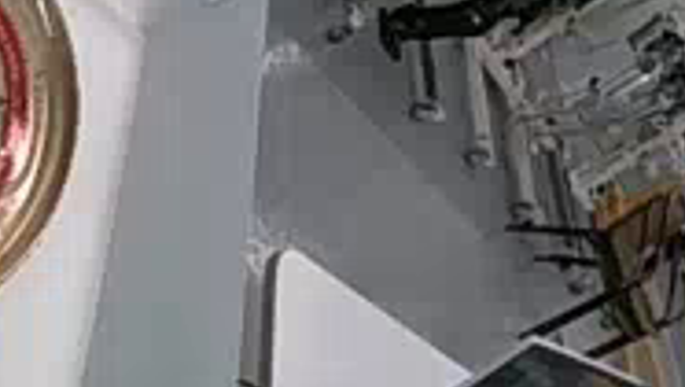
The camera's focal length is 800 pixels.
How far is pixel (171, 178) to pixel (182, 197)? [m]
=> ~0.015 m.
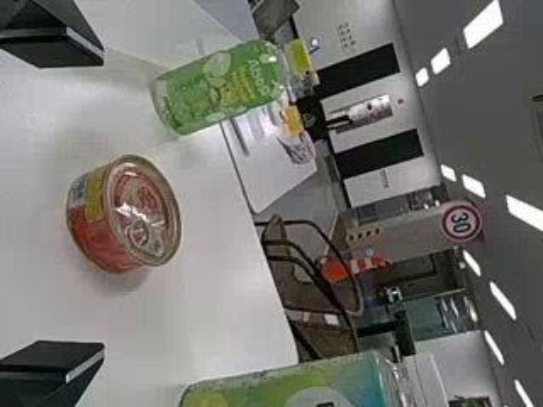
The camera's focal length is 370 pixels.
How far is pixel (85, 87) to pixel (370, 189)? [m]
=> ~7.546 m.
